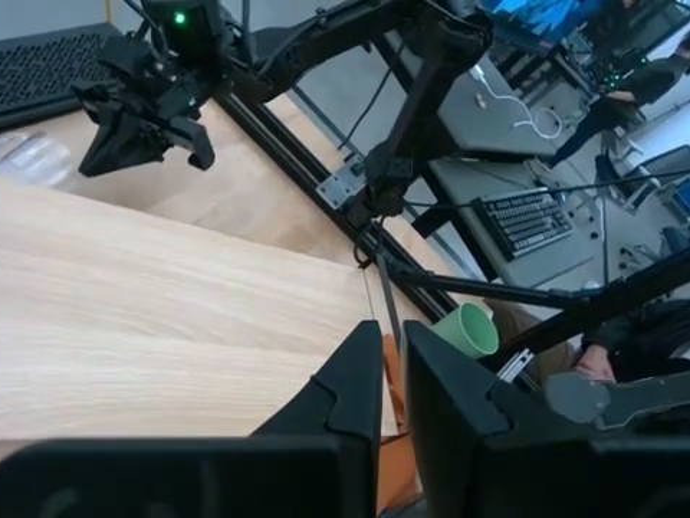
> How far away from the viewer does point (473, 205) sit? [centimeters]
106.0 cm.
> How far away from the viewer does point (542, 213) sit? [centimeters]
126.9 cm.
> How far away from the viewer does point (232, 363) sit? [centimeters]
38.9 cm.
> How far away from the viewer does point (355, 95) sit? [centimeters]
315.5 cm.
> How far away from the viewer does point (236, 193) sit? [centimeters]
71.3 cm.
> How far away from the viewer does point (347, 425) sit? [centimeters]
6.0 cm.
> Report the depth value at point (102, 222). [centimeters]
38.7 cm.
